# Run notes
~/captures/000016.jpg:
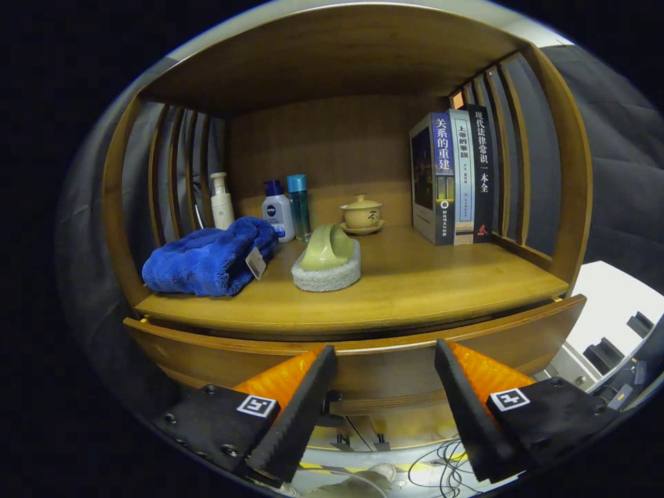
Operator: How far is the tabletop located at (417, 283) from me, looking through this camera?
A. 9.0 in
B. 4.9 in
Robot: A
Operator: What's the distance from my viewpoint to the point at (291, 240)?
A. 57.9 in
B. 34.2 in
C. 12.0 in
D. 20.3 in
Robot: D
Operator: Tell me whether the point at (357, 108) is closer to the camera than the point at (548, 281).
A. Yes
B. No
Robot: B
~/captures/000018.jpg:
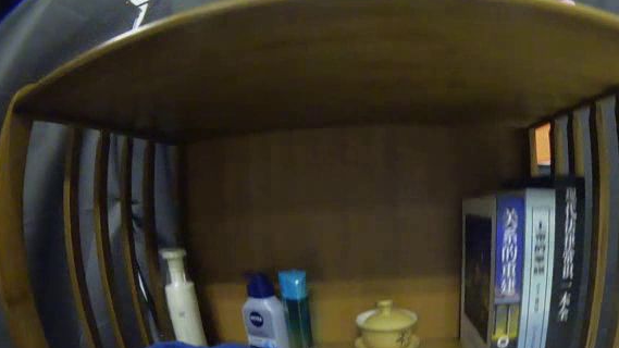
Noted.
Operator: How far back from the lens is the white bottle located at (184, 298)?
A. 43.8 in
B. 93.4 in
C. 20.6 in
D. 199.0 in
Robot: C
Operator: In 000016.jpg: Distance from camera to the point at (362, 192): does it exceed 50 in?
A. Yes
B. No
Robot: B
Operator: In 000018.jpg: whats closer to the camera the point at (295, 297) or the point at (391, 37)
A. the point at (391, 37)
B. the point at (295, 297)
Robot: A
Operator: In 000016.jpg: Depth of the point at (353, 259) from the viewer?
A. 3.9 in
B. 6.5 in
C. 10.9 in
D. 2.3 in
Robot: C
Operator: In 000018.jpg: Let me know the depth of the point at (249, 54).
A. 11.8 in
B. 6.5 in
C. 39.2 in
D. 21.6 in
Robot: A
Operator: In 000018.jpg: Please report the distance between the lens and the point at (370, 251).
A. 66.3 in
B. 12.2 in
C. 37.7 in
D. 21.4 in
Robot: D
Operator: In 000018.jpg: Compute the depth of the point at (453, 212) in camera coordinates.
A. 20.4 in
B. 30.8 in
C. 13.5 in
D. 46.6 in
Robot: A
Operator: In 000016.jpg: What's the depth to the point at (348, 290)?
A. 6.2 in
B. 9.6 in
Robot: B
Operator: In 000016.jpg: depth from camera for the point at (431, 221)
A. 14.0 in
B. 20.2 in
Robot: A
